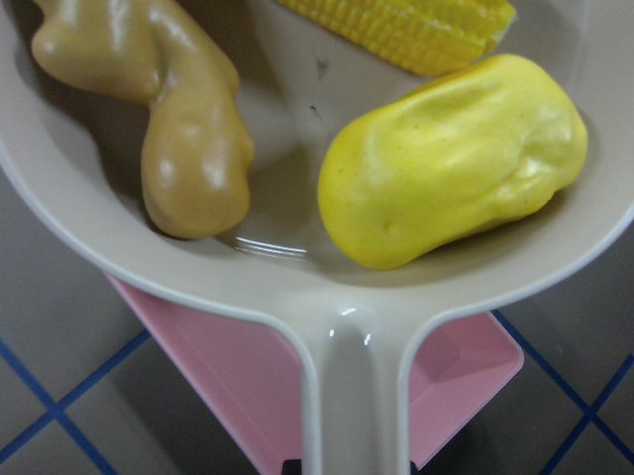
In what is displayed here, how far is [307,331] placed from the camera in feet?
0.420

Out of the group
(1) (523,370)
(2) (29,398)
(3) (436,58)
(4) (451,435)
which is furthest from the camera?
(1) (523,370)

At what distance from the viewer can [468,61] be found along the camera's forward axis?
16.3 cm

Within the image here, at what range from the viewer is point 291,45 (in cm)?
18.0

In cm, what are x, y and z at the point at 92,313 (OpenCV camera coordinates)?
(-22.7, 7.4, 46.5)

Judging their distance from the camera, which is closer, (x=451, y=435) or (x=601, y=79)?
(x=601, y=79)

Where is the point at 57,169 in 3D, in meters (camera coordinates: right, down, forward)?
(-0.080, -0.022, 0.142)

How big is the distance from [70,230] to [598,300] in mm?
588

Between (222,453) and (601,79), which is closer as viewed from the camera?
(601,79)

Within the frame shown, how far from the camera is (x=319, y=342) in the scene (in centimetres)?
12.8

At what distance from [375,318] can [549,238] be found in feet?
0.210

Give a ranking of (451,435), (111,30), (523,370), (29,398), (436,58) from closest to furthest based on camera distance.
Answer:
(111,30) → (436,58) → (451,435) → (29,398) → (523,370)

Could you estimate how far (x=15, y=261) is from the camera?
46.4cm

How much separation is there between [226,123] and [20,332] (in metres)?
0.419

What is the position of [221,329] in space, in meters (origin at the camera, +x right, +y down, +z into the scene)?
(-0.098, 0.091, 0.472)

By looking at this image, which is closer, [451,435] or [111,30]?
[111,30]

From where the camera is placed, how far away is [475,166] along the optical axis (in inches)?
5.63

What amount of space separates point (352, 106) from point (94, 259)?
4.40 inches

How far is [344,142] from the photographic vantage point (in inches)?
5.98

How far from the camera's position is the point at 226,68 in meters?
0.155

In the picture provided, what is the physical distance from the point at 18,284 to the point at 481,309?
1.569 ft

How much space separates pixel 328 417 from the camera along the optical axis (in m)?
0.125

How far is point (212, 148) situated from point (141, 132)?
3.9cm
